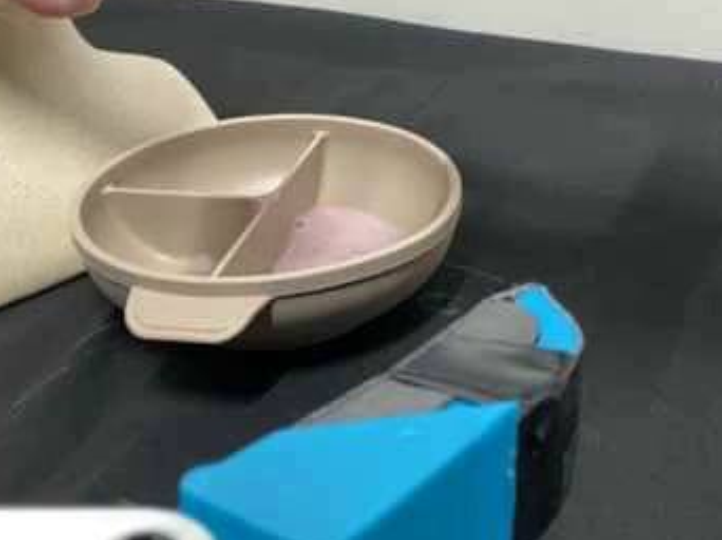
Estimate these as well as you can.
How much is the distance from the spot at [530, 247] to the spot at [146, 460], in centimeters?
About 21 centimeters, straight-line.
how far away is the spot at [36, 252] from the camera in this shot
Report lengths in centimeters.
It's 46 centimeters away.
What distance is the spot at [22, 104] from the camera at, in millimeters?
The depth is 476 millimeters.
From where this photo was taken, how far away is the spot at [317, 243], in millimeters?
The depth is 458 millimeters.
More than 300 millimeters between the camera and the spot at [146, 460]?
Yes.
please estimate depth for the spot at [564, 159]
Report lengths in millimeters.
About 535 millimeters from the camera.
